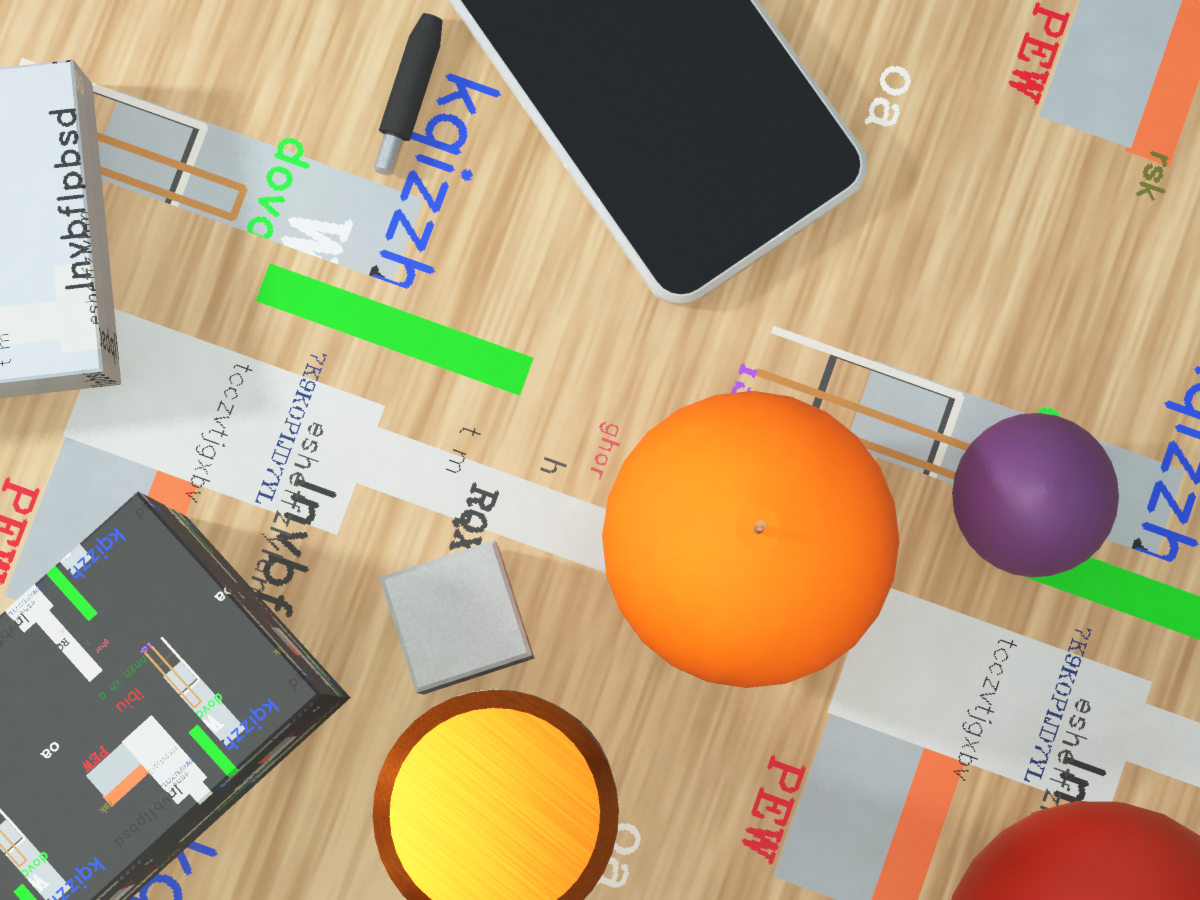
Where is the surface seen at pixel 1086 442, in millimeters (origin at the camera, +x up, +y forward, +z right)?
(2, 658, 125)

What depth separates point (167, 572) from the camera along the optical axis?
0.61m

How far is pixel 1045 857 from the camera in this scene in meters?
0.62

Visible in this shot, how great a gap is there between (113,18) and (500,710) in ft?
0.85

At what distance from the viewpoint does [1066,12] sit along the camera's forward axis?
70.6cm

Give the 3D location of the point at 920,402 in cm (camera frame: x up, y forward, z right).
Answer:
(1.3, 69.4, 8.7)

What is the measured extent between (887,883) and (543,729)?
0.17m

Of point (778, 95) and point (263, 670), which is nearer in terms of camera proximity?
point (263, 670)

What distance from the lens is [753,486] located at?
0.62m

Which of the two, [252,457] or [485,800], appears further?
[252,457]

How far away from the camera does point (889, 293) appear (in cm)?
69.7

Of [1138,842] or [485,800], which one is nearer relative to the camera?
[485,800]

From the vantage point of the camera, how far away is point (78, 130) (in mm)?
675

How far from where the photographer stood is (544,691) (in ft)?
2.25

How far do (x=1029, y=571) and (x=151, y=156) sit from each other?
0.857ft

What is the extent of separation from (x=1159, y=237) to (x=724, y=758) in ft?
0.60

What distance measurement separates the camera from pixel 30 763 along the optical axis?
609mm
